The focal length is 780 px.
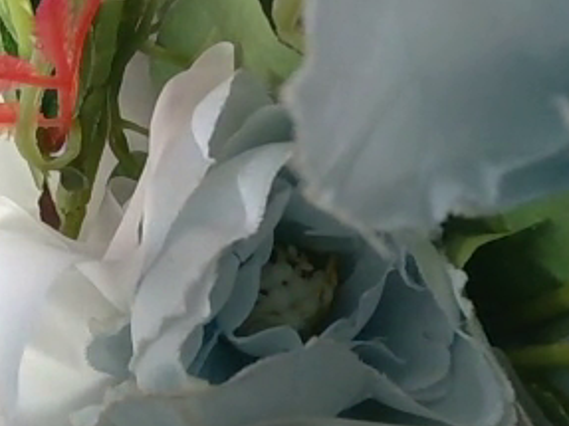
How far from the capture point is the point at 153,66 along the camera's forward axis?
0.294 ft

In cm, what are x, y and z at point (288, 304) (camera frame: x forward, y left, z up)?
(8.1, 0.0, -0.9)

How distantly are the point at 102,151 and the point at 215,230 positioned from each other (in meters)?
0.026

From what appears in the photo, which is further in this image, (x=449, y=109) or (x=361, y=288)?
(x=361, y=288)

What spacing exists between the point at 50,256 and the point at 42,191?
15mm

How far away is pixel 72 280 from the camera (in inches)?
3.05

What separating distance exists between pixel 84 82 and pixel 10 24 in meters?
0.012

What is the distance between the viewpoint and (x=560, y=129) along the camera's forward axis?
0.177 feet

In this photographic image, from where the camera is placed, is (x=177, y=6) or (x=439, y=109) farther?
(x=177, y=6)

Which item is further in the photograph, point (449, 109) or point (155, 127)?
point (155, 127)

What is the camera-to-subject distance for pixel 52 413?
77 mm

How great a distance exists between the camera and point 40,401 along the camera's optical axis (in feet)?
0.255

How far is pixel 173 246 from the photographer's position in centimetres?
7.3

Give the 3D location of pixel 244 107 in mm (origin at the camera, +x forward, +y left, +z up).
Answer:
(74, 4, 10)

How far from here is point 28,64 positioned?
83 millimetres

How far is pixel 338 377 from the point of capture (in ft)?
0.243

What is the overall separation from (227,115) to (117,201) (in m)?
0.024

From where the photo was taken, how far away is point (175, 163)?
75mm

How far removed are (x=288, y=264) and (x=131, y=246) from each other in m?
0.016

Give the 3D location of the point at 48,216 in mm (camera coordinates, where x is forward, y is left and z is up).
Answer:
(92, 28, 0)
